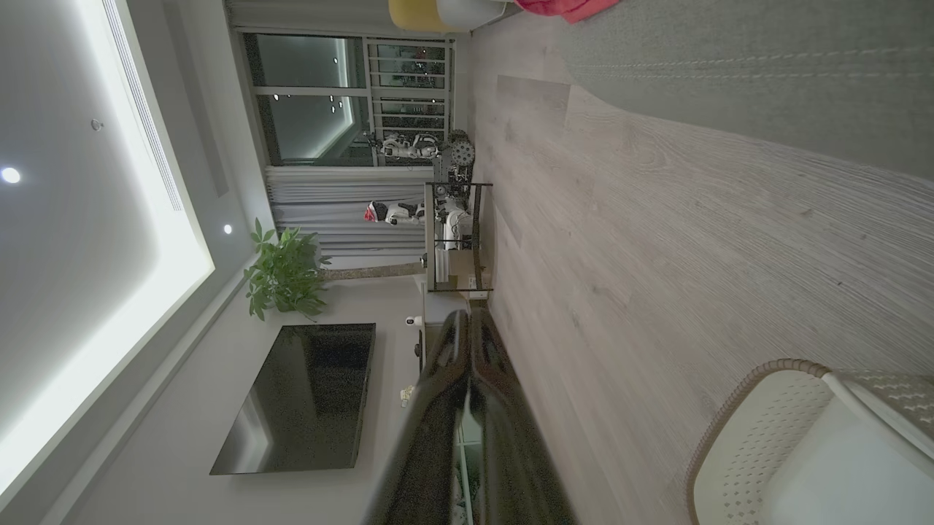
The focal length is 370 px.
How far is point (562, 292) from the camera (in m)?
1.328
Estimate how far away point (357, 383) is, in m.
2.541
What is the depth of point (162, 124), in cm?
304.0
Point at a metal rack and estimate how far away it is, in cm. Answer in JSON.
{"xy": [457, 238], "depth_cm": 314.9}
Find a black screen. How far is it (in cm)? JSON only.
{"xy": [307, 397], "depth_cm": 248.5}
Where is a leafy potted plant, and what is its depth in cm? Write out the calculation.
Position in the image: (284, 273)
Opposite edges: (247, 268), (322, 270)
Apparent size = √((322 - 247)² + (270 - 268)²) = 75 px
Physical size ≈ 79.7 cm
Depth = focal length · physical size / apparent size = 370 · 79.7 / 75 = 393.2 cm
